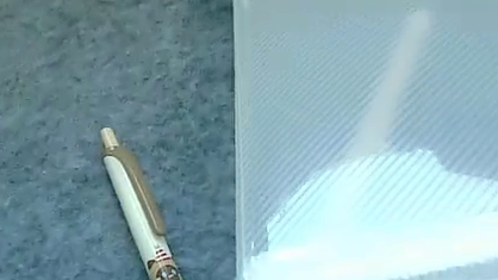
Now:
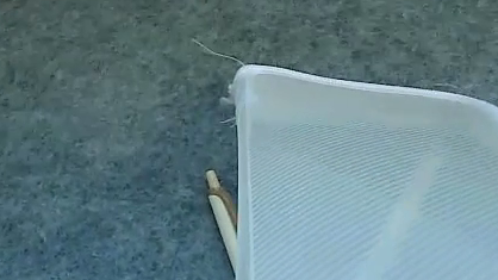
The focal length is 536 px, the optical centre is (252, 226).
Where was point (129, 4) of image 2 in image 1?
out of view
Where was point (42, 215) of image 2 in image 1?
out of view
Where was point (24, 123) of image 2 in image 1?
out of view
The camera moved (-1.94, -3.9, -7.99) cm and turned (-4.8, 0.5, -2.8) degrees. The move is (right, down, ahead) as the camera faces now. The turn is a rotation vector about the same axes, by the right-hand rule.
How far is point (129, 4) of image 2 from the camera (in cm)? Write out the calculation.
In image 1: out of view, so can't triangulate
Depth by eye ≈ 35.3 cm
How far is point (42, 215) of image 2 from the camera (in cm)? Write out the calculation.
In image 1: out of view, so can't triangulate
Depth by eye ≈ 30.9 cm
